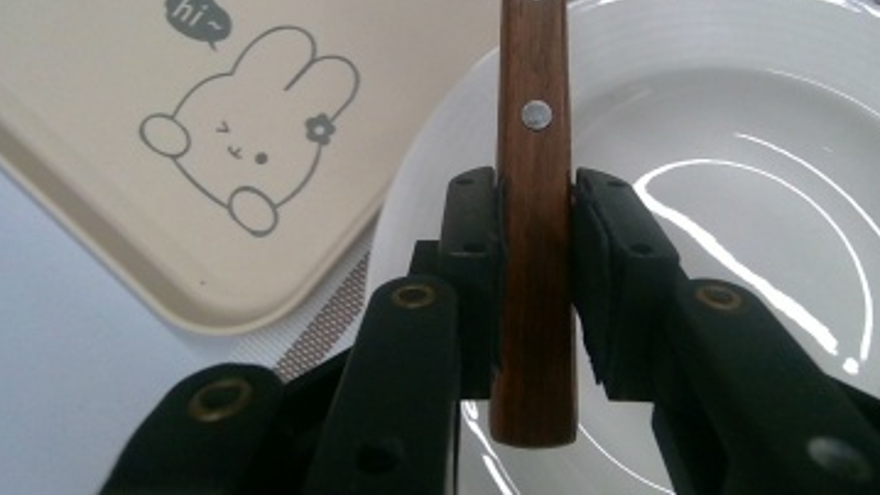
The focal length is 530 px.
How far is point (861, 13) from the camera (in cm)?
16.2
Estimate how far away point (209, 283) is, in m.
0.182
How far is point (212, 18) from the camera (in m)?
0.208
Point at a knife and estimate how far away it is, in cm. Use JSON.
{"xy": [535, 153], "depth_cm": 9.2}
